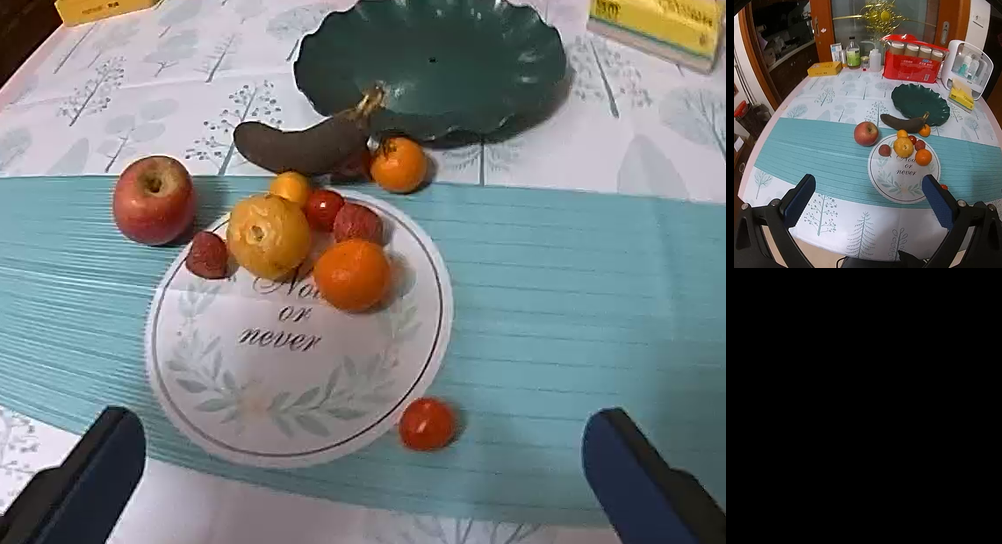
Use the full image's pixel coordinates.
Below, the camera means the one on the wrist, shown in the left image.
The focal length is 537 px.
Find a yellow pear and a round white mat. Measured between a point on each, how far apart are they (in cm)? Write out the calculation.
Yellow pear: pixel (267, 235), depth ≈ 32.8 cm
Round white mat: pixel (266, 382), depth ≈ 31.7 cm
Gap in the image plane ≈ 9.0 cm
Depth gap = 32.8 − 31.7 = 1.1 cm
Total distance = √(gap in the image plane² + depth gap²) = √(9.0² + 1.1²) = 9.1 cm
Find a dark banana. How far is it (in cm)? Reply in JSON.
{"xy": [297, 147], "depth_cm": 37.3}
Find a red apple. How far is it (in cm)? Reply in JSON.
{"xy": [153, 200], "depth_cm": 35.9}
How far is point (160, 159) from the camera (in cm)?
37.4
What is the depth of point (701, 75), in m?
0.431
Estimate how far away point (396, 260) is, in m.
0.357
